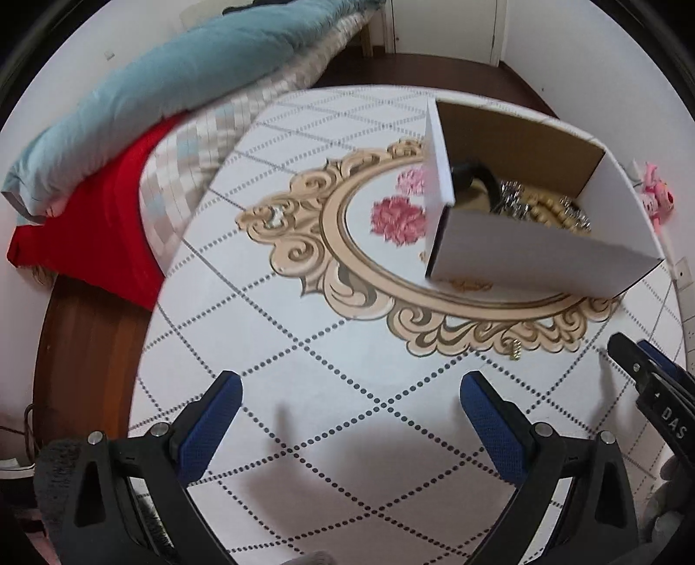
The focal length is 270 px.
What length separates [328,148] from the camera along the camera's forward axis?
24.0 centimetres

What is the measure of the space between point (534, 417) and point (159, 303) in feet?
0.977

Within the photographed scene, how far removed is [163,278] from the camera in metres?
0.303

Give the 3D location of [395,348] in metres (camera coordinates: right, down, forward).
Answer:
(0.027, 0.032, 0.156)

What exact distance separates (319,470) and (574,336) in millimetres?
195

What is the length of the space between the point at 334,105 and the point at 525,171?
0.245 m

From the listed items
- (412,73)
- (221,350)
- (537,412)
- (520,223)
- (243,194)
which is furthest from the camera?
(412,73)

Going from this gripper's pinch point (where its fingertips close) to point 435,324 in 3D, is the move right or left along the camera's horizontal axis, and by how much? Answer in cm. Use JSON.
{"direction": "right", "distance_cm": 5.4}

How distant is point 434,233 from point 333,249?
80 mm

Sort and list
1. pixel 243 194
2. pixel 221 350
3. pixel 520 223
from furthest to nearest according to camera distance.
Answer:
pixel 243 194 → pixel 221 350 → pixel 520 223

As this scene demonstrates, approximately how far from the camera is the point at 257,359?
0.163 metres

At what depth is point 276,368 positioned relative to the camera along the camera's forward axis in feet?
0.521

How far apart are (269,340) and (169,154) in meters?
0.273

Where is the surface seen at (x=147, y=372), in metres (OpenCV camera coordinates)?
(-0.165, 0.062, 0.164)

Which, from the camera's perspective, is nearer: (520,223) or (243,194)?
(520,223)

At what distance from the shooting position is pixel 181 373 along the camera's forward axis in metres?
0.162

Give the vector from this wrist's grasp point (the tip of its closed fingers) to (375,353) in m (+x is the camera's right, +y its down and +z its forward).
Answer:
(0.016, 0.000, 0.026)

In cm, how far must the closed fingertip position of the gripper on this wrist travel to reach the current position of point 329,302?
5.4

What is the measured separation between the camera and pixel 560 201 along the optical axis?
0.186 m

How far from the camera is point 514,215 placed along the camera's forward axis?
18.1cm

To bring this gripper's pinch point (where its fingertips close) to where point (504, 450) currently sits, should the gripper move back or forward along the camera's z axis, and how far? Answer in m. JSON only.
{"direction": "back", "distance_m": 0.064}

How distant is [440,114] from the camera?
16.1 centimetres

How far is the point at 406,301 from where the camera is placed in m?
0.168

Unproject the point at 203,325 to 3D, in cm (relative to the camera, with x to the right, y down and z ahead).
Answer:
(-10.8, 2.2, 17.6)

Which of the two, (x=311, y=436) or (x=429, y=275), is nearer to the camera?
(x=311, y=436)

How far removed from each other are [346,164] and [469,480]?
26.5cm

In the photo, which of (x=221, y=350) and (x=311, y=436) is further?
(x=221, y=350)
